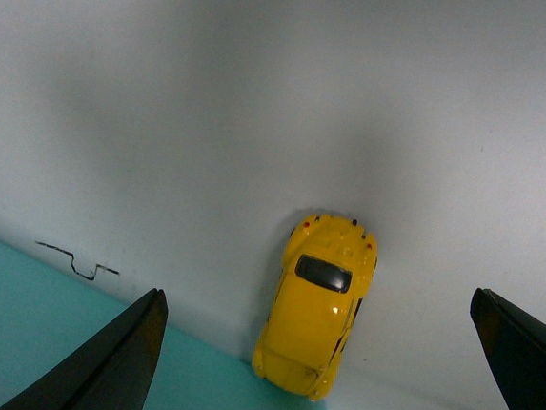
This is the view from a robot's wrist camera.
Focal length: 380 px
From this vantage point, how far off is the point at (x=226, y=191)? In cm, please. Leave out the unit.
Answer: 21.3
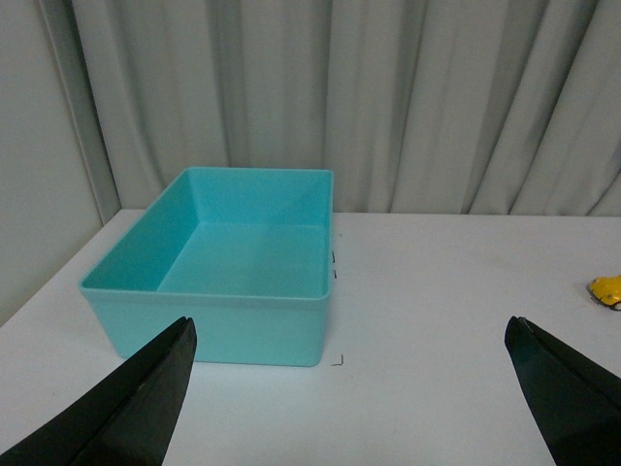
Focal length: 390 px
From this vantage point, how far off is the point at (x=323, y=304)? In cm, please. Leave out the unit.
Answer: 34.8
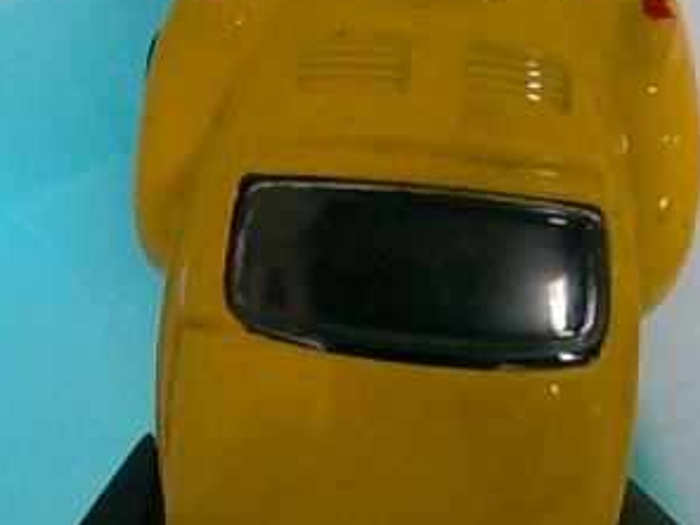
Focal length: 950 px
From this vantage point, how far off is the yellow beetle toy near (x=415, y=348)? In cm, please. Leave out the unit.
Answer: 6.7
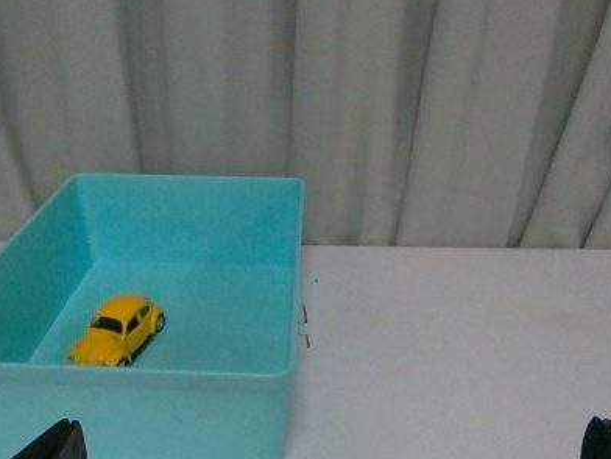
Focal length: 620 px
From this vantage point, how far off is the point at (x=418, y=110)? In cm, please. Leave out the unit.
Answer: 62.0
